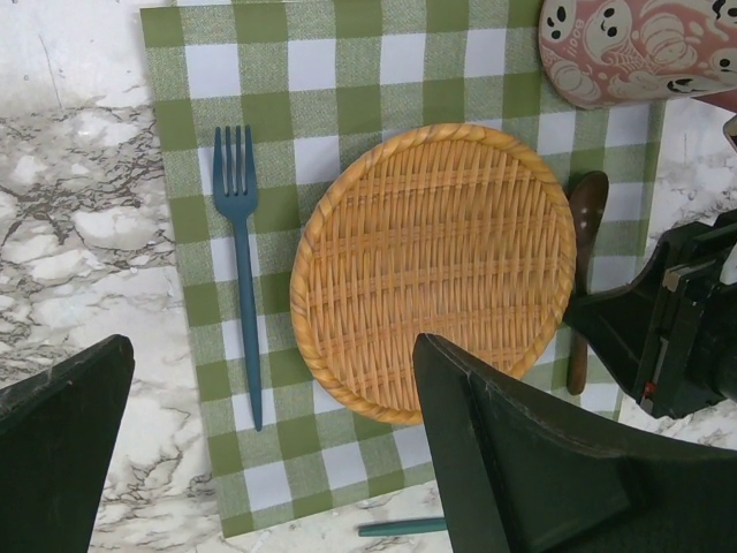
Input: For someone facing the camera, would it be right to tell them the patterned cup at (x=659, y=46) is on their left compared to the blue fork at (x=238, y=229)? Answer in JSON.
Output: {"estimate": "yes"}
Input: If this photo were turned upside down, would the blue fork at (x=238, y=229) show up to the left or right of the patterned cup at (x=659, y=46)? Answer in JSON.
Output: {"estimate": "right"}
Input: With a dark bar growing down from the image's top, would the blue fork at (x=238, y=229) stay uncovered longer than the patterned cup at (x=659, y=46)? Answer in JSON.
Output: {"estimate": "yes"}
